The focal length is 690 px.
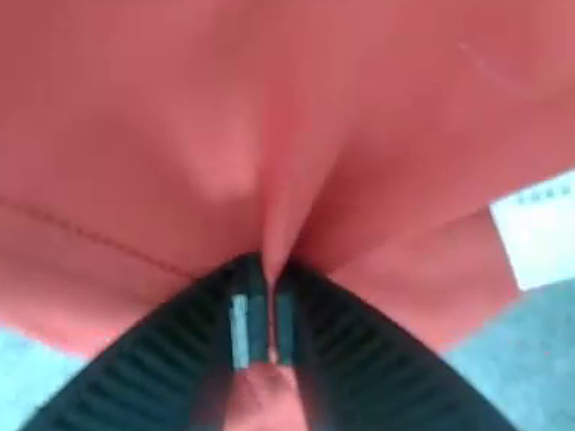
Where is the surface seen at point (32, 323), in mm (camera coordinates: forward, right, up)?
(143, -51, -21)

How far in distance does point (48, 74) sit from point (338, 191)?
0.187ft

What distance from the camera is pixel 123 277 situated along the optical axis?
0.460 feet

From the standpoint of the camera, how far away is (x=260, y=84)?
12.4 cm

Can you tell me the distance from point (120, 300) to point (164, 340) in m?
0.037

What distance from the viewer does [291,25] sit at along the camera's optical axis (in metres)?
0.119

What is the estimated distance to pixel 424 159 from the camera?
0.430 ft

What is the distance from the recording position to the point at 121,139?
127 mm

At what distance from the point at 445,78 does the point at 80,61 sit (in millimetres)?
66

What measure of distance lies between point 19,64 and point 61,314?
0.051 meters

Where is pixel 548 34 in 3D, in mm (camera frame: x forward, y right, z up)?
(122, 47, 33)

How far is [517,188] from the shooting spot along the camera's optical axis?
133 mm

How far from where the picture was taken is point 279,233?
13.4 centimetres

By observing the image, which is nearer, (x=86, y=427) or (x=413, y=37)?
(x=86, y=427)

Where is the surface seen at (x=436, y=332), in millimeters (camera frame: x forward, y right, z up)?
(146, 31, -24)

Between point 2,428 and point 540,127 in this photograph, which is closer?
point 540,127

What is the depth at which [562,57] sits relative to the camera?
12.3cm

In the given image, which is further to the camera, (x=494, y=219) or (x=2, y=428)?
(x=2, y=428)

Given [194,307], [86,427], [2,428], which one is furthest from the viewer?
[2,428]

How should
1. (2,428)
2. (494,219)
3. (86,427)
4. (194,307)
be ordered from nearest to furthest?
1. (86,427)
2. (194,307)
3. (494,219)
4. (2,428)

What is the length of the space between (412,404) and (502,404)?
0.320 ft

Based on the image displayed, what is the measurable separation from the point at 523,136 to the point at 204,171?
6.1 centimetres

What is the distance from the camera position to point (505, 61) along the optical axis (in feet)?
0.410
